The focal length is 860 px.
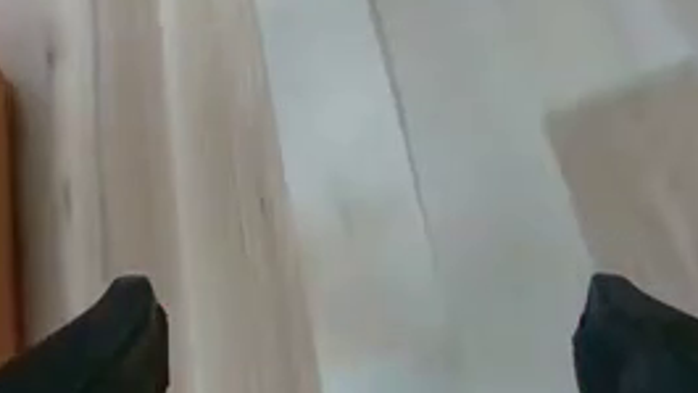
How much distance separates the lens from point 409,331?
259mm

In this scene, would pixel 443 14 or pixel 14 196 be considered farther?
pixel 14 196

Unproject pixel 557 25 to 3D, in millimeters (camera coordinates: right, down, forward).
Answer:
(67, -56, 283)

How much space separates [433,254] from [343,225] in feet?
0.109

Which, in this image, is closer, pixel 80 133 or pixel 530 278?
pixel 530 278

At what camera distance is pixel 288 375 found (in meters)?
0.269

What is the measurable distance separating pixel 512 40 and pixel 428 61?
2.9 centimetres

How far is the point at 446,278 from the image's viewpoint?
10.31 inches

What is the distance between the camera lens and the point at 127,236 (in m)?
0.317

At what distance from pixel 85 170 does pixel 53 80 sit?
57 millimetres

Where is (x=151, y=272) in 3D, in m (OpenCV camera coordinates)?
(-0.072, 0.028, 0.306)

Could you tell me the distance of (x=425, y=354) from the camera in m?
0.255

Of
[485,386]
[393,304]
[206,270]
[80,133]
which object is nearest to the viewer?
[485,386]

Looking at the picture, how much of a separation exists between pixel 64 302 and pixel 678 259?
0.698 feet

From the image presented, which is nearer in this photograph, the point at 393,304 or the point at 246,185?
the point at 393,304

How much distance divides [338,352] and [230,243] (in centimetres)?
5.9

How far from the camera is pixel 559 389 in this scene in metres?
0.236

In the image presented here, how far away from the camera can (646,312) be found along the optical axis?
95 mm

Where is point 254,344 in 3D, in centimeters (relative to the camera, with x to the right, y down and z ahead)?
(-3.1, 4.8, 27.8)

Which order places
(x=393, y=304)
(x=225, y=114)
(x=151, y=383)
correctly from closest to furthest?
(x=151, y=383), (x=393, y=304), (x=225, y=114)

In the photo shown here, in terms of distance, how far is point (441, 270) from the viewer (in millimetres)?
263

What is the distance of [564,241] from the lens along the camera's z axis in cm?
25.3

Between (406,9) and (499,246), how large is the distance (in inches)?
3.91
